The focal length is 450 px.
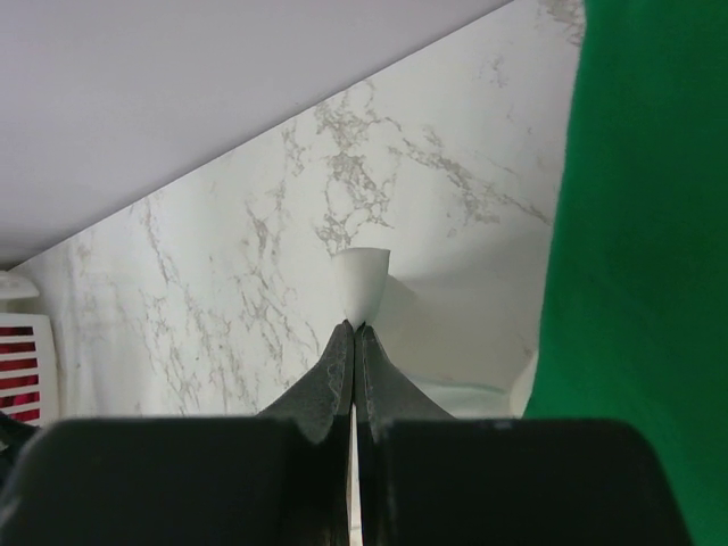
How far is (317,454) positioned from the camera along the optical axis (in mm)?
43

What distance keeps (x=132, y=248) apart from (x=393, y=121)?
0.35 m

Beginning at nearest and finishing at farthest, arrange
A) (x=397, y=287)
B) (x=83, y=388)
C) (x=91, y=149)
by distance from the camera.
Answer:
(x=397, y=287) < (x=91, y=149) < (x=83, y=388)

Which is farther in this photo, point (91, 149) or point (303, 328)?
point (91, 149)

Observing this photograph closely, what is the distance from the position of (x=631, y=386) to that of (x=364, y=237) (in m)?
0.20

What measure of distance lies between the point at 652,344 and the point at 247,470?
137 millimetres

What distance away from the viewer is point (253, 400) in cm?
37.5

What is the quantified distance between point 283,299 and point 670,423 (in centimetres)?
27.5

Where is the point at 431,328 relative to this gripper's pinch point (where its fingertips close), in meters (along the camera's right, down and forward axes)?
(0.046, 0.013, 0.133)

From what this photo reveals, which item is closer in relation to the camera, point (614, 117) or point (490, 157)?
point (614, 117)

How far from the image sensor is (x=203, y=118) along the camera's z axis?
35.0 cm

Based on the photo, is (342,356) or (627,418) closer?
(342,356)

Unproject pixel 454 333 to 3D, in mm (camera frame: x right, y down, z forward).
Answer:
(57, 37, 272)

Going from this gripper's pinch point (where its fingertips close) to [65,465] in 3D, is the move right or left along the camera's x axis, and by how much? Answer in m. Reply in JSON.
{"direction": "left", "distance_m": 0.020}

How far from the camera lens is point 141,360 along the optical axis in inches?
18.82

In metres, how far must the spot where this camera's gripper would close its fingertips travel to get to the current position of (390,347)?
0.15

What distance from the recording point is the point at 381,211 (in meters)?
0.31

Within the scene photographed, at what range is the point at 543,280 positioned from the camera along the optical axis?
0.799ft

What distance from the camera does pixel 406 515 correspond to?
0.03 m

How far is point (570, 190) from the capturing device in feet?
0.49

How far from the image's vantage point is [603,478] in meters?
0.03

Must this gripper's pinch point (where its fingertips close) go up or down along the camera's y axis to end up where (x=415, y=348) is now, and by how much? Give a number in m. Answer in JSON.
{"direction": "down", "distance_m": 0.027}

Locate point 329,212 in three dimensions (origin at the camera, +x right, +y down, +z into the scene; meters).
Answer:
(-0.024, -0.046, 0.333)

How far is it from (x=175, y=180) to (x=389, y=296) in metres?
0.28

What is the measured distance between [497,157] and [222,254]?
0.841ft

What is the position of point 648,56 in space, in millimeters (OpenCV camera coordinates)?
(80, -61, 123)

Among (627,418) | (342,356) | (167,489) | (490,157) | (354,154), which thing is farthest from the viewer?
(354,154)
